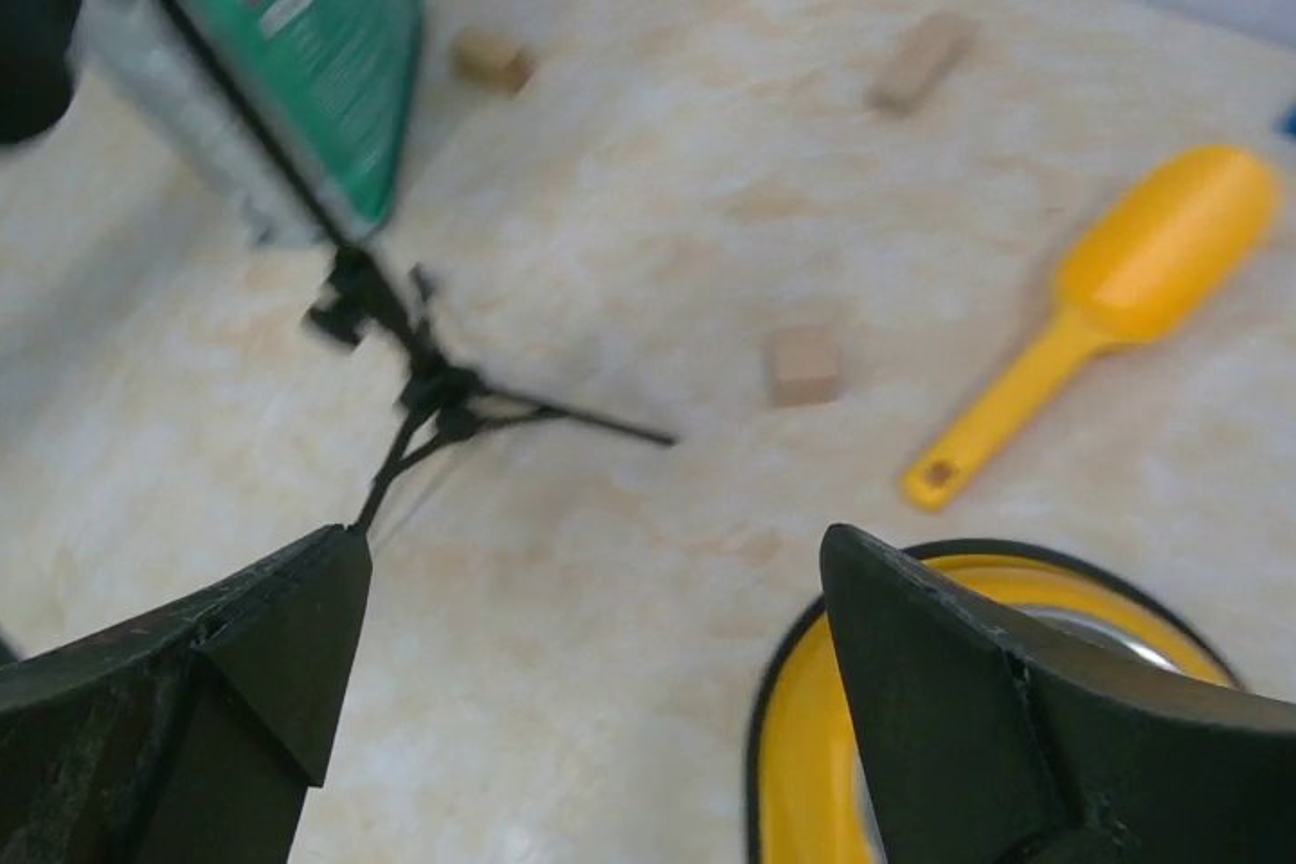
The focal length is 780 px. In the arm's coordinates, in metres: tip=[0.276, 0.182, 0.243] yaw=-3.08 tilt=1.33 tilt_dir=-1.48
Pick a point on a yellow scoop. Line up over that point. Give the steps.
Yellow scoop: pixel (1161, 251)
Going straight down, the gripper lands at: (661, 707)
Offset right in the image ≈ 0.241 m
Offset up in the image ≈ 0.186 m
Image right, in the arm's axes = (cos(yaw), sin(yaw)) = (cos(-3.08), sin(-3.08)) = (-0.998, -0.062)
Image up, in the arm's axes = (-sin(yaw), cos(yaw)) = (0.062, -0.998)
Move = offset right * image right + offset up * image up = 0.241 * (-0.998, -0.062) + 0.186 * (0.062, -0.998) = (-0.229, -0.201) m
Target = tip + move = (0.276, 0.182) + (-0.229, -0.201) = (0.047, -0.019) m
Distance to move = sqrt((-0.229)^2 + (-0.201)^2) = 0.305 m
Lined up already (within 0.02 m)? 0.305 >= 0.02, so no
